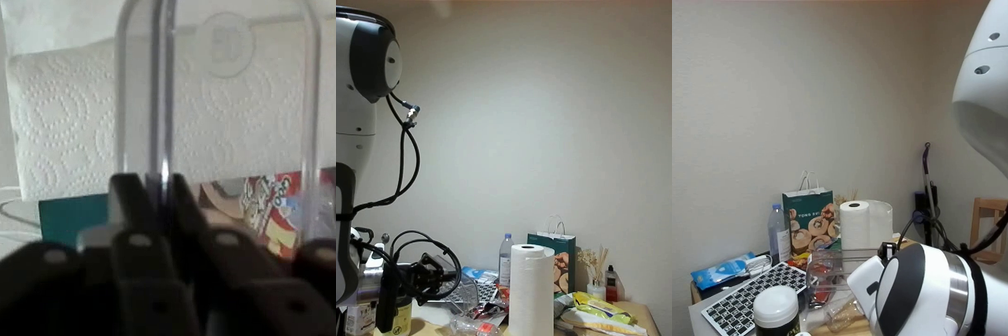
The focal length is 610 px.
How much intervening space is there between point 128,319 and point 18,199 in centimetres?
77.9

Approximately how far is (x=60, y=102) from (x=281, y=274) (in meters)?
0.288

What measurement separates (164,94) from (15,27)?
329 millimetres

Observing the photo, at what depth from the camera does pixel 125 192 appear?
0.511ft

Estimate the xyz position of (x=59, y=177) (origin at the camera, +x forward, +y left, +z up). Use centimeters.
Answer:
(39.6, 7.2, -0.6)

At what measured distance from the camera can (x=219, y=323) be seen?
12.8 cm

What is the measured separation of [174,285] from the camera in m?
0.107

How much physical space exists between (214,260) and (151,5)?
0.071 metres

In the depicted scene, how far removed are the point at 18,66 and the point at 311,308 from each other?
13.37 inches

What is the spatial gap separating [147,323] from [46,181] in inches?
12.27

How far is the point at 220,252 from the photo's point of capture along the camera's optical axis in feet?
0.427

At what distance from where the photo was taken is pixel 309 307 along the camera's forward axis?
0.343ft

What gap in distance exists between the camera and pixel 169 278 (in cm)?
11.3

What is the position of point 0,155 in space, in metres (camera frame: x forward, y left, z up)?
(0.863, 0.244, 0.019)

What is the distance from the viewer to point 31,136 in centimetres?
38.3

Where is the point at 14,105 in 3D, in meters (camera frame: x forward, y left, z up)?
(0.388, 0.100, 0.041)

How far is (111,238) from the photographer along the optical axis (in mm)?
132

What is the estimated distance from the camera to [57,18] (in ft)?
1.540
